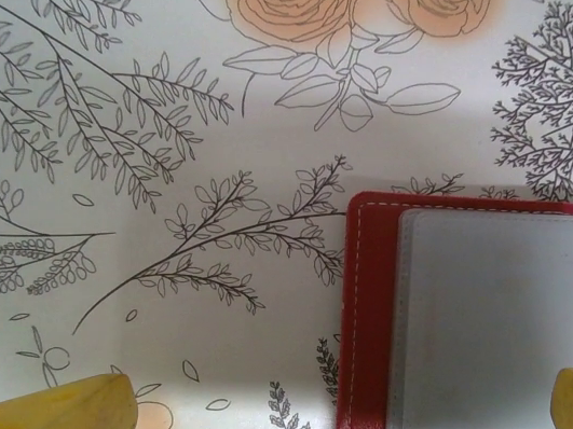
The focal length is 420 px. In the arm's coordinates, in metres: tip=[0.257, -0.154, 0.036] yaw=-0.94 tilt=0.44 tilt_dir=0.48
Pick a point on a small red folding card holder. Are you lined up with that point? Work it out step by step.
Small red folding card holder: pixel (372, 238)
Going straight down, the gripper lands at: (336, 360)
Offset right in the picture ≈ 0.009 m
Offset up in the picture ≈ 0.033 m
Picture right, in the arm's axes = (cos(yaw), sin(yaw)) = (cos(-0.94), sin(-0.94)) = (0.590, -0.808)
Picture up, in the arm's axes = (-sin(yaw), cos(yaw)) = (0.808, 0.590)
Move = offset right · picture right + offset up · picture up = 0.009 · (0.590, -0.808) + 0.033 · (0.808, 0.590) = (0.032, 0.012) m
Goal = tip + move = (0.257, -0.154) + (0.032, 0.012) = (0.289, -0.142) m
Distance to move = √(0.032² + 0.012²) = 0.034 m
Lined up (within 0.02 m)? 0.034 ≥ 0.02, so no
